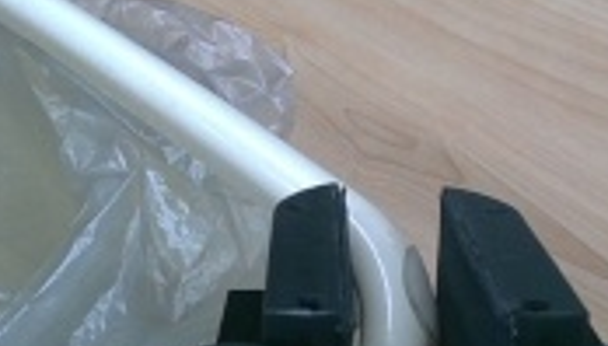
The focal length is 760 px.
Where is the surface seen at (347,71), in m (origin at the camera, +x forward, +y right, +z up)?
(0.338, 0.020, 0.045)

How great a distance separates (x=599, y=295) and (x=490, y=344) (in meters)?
0.20

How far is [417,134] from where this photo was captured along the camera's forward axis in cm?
31.2

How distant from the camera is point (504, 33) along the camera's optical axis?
339 millimetres

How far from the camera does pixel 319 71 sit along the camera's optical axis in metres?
0.34

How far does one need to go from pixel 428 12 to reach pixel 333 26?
0.04 m

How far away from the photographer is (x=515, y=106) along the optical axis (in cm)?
31.3

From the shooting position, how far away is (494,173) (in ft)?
0.97

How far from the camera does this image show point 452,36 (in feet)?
1.13

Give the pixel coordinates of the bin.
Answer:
(162,127)

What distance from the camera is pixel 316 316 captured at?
0.244 ft

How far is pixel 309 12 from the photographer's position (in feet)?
1.20

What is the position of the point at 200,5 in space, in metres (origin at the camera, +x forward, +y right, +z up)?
(0.380, -0.051, 0.083)
